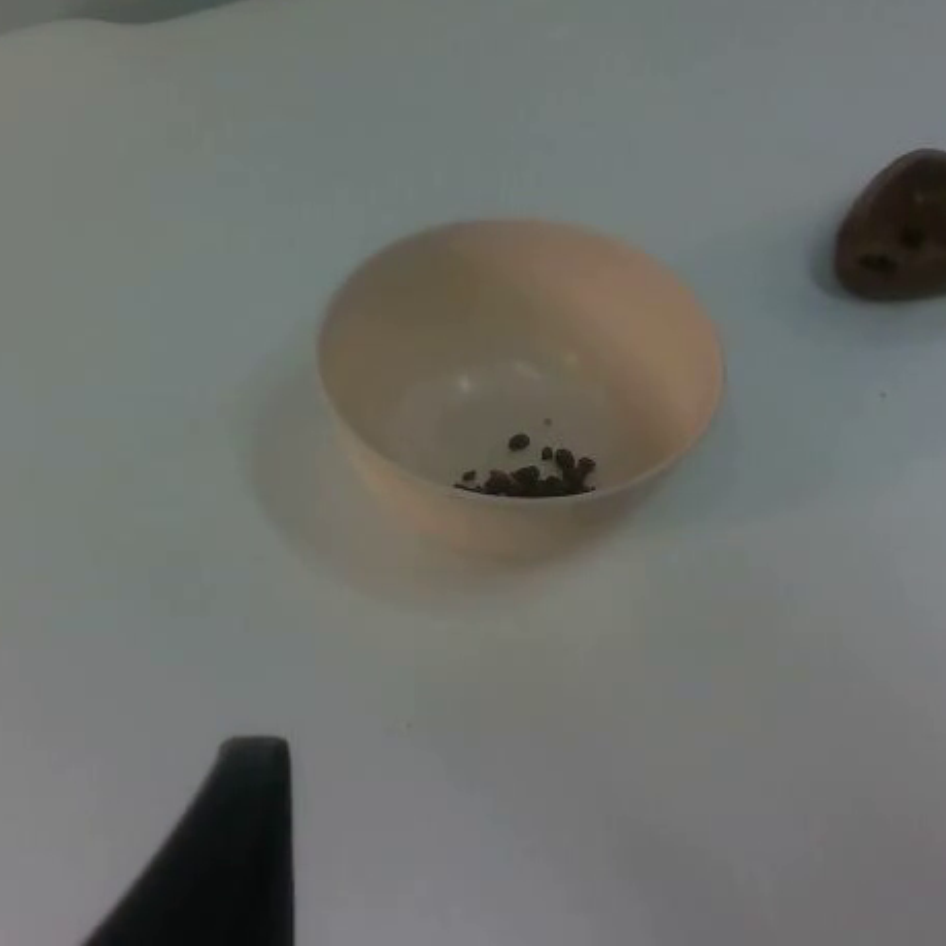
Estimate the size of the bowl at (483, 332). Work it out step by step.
Real size ~ 14.2 cm
Opposite edges: (362, 472), (667, 268)
Size in pixels = sqrt((667 - 362)**2 + (472 - 268)**2) = 367 px
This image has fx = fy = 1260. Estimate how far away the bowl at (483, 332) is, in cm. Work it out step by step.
Distance = focal length * real size / size in pixels = 1260 * 14.2 / 367 = 48.8 cm
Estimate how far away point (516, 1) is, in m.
0.73
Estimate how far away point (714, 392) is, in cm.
44.7
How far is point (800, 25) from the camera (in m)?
0.71
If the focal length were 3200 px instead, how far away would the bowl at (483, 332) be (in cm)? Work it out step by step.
Distance = focal length * real size / size in pixels = 3200 * 14.2 / 367 = 123.8 cm
